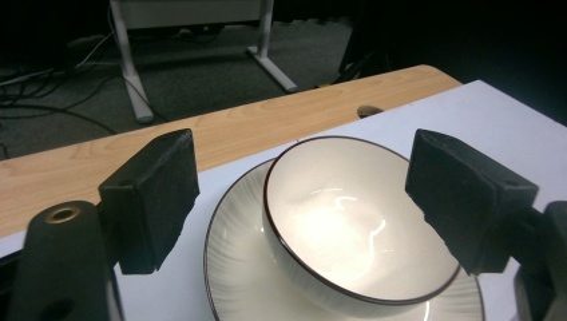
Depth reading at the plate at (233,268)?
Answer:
7.4 inches.
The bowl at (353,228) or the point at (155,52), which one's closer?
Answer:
The bowl at (353,228).
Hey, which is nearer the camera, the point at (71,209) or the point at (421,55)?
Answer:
The point at (71,209).
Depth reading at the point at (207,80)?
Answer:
59.3 inches.
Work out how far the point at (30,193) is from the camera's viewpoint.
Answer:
9.3 inches.
